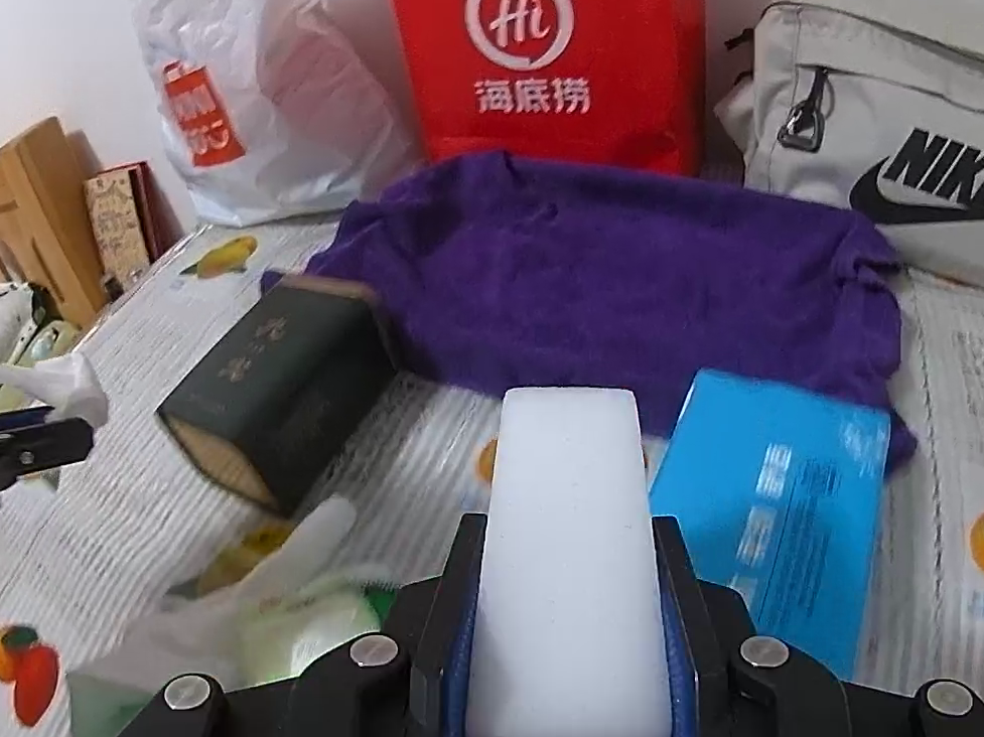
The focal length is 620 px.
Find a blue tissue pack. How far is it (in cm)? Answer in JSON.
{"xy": [770, 474], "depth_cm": 21.7}
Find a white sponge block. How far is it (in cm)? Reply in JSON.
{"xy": [569, 715], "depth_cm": 7.8}
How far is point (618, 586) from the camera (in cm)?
9.5
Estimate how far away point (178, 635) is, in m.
0.196
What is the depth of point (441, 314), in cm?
39.1
